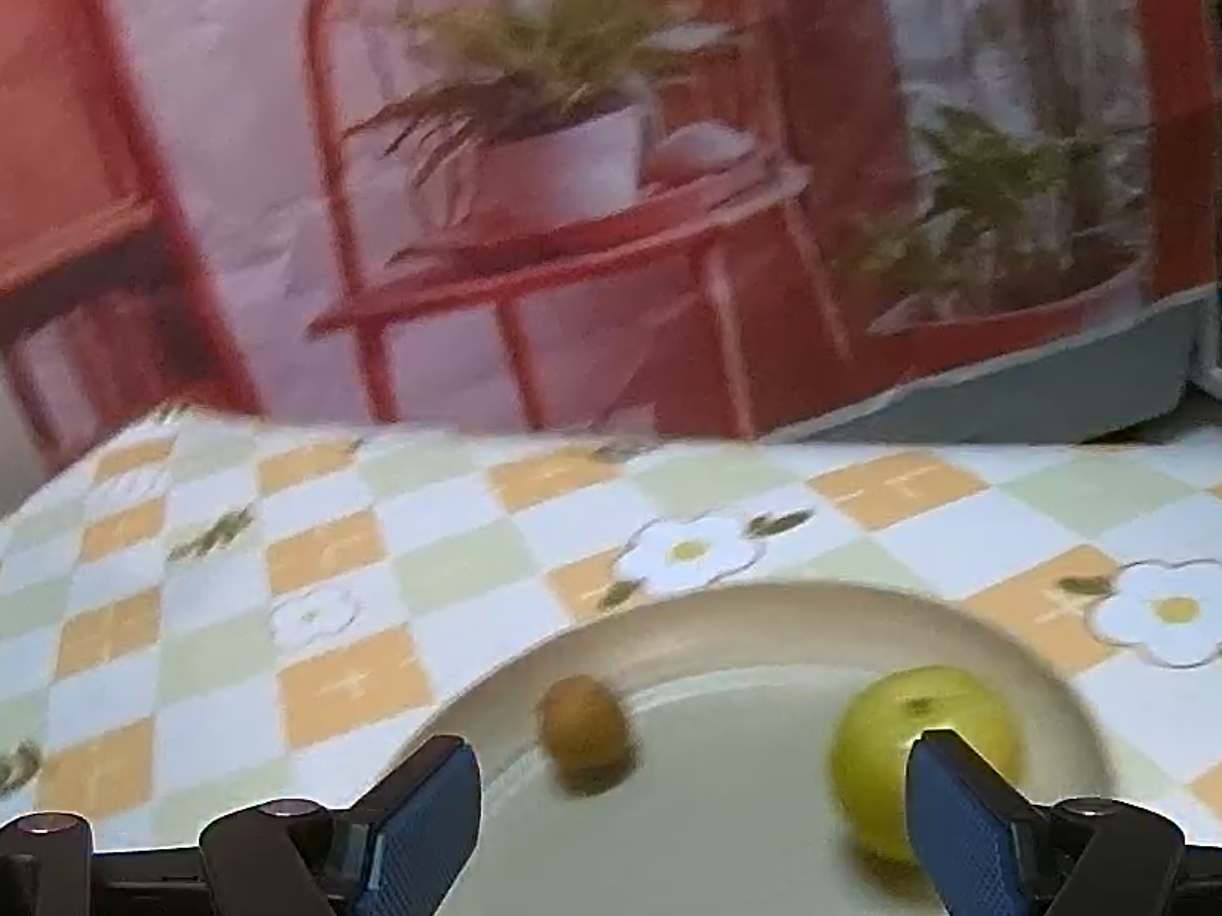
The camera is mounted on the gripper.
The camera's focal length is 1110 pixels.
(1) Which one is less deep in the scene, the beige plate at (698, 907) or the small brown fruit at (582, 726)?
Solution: The beige plate
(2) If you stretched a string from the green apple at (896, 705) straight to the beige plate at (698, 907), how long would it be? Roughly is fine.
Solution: 7 cm
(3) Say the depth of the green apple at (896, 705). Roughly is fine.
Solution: 26 cm
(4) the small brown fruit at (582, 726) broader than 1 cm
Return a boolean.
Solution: True
